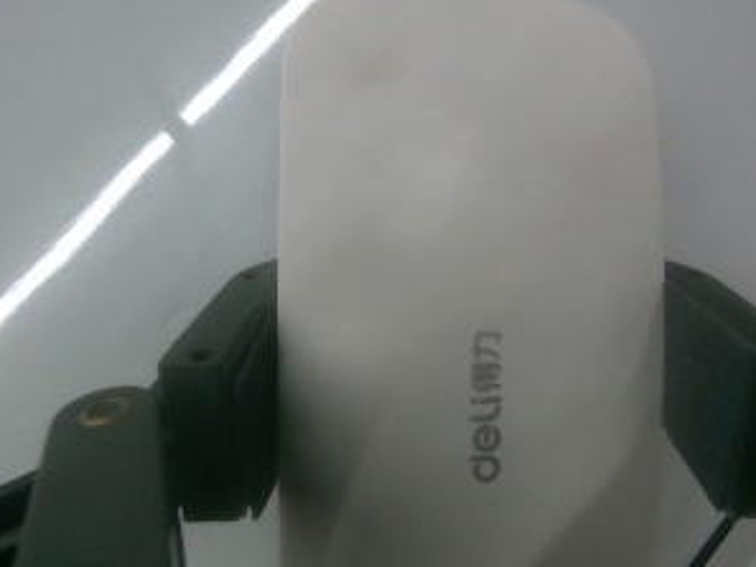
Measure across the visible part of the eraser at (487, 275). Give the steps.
True size ≈ 6.1 cm
Edge pixels: (281, 275), (663, 275)
Apparent size = 663 - 281 = 382 px
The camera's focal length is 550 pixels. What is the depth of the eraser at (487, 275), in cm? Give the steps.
Depth = focal length · true size / apparent size = 550 · 6.1 / 382 = 8.8 cm
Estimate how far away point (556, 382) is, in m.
0.085
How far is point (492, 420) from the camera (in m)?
0.084
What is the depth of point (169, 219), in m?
0.128
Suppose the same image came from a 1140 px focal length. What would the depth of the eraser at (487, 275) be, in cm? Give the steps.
Depth = focal length · true size / apparent size = 1140 · 6.1 / 382 = 18.2 cm
